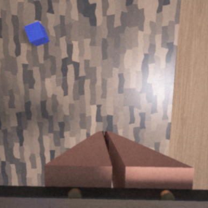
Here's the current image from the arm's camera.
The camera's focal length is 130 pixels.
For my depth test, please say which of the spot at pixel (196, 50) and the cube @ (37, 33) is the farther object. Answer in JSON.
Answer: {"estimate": "spot at pixel (196, 50)"}
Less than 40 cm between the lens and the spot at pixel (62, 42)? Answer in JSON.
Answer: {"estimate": true}
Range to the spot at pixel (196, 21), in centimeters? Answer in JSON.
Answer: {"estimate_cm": 112.3}
